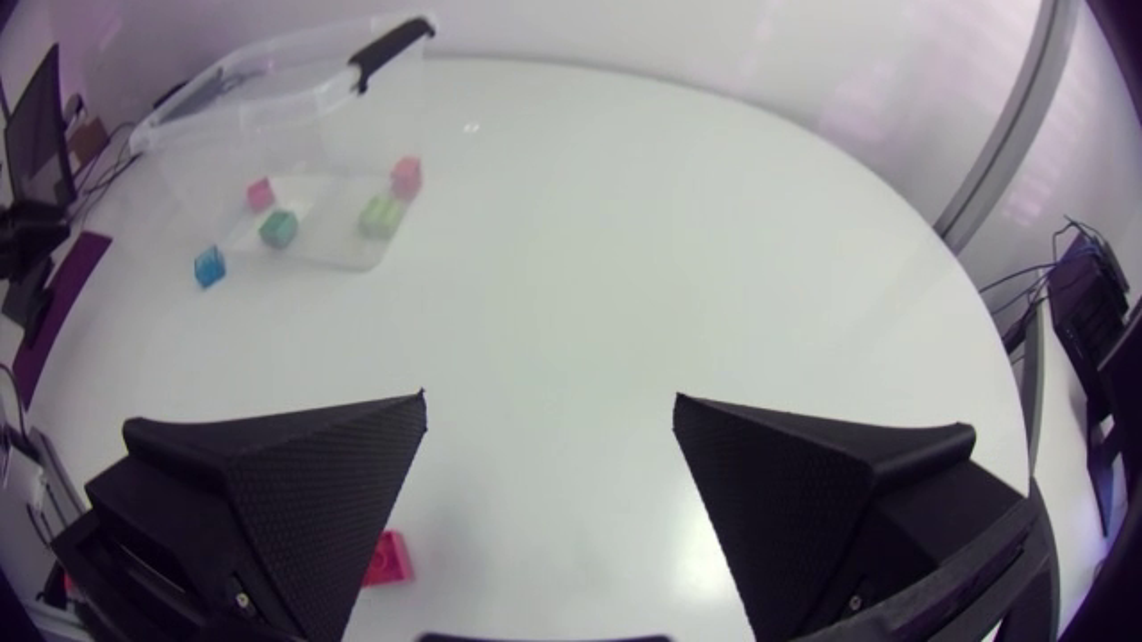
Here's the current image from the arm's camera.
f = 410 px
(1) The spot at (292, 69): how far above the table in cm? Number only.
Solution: 14
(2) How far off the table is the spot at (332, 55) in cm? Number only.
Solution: 15
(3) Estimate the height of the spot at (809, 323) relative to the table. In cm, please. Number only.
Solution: 0
